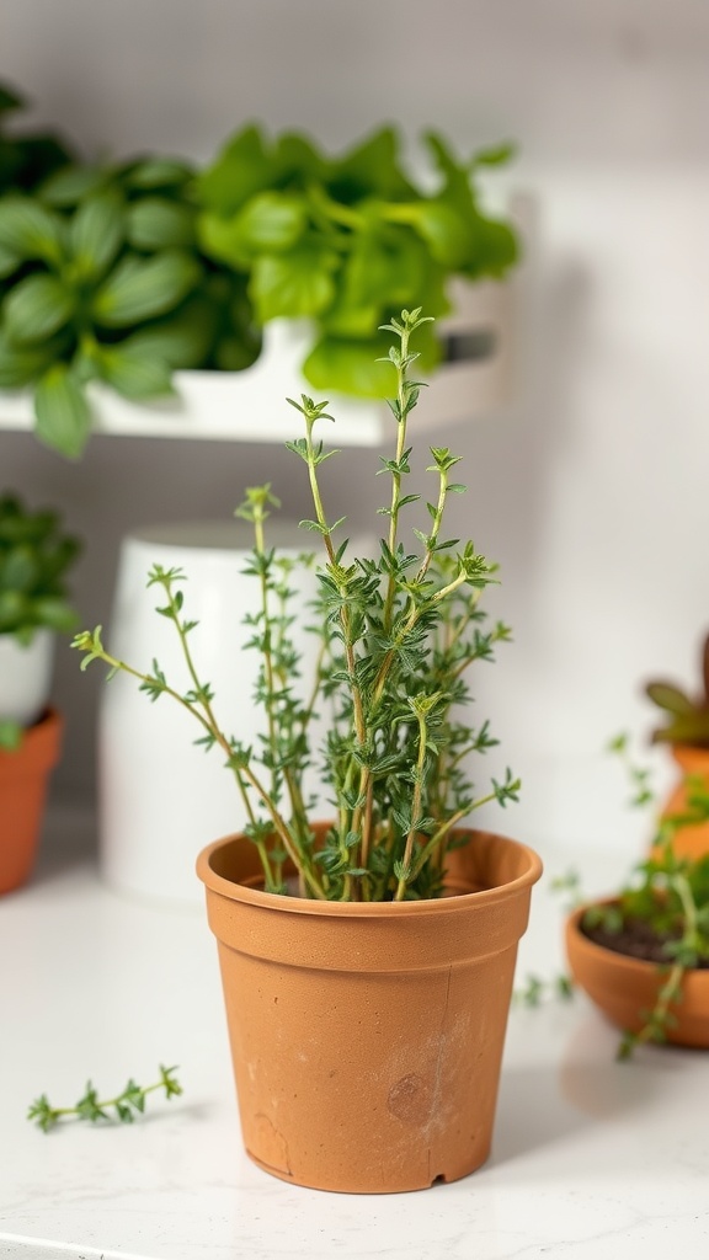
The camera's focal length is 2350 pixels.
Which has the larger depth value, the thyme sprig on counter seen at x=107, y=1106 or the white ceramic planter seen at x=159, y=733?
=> I'd go with the white ceramic planter.
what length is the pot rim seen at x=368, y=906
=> About 10 centimetres.
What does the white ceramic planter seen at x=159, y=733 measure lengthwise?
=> Probably 16 centimetres.
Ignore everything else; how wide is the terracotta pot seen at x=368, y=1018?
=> Approximately 12 centimetres.
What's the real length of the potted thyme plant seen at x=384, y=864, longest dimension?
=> It's 26 centimetres long.
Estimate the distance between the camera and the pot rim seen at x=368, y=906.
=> Roughly 69 centimetres from the viewpoint.
